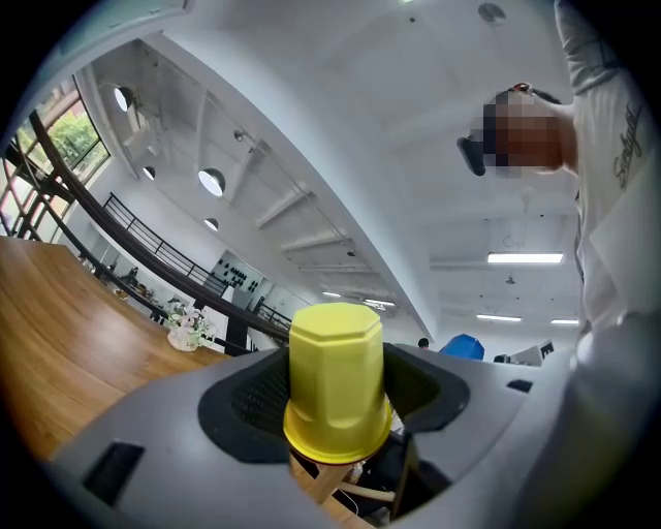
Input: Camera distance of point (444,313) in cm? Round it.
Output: 512 cm
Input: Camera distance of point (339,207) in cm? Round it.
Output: 144 cm
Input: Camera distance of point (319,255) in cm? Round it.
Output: 586 cm
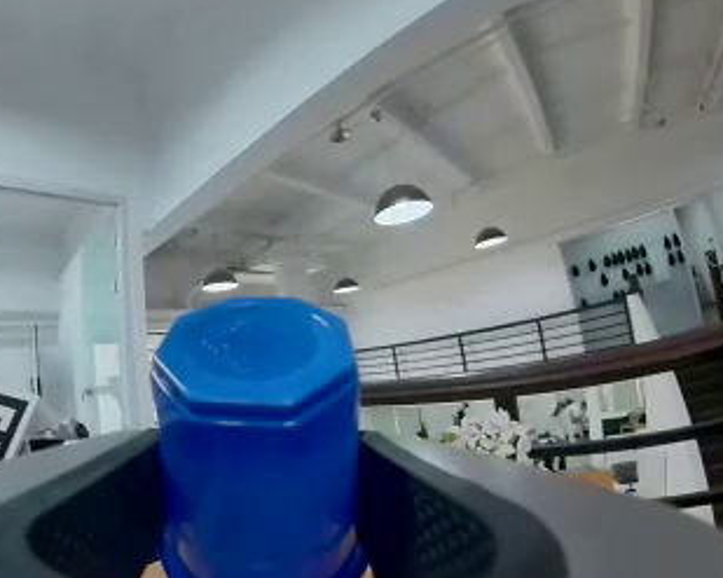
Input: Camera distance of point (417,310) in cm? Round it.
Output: 699 cm
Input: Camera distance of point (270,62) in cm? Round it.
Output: 151 cm
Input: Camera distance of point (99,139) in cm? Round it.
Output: 199 cm
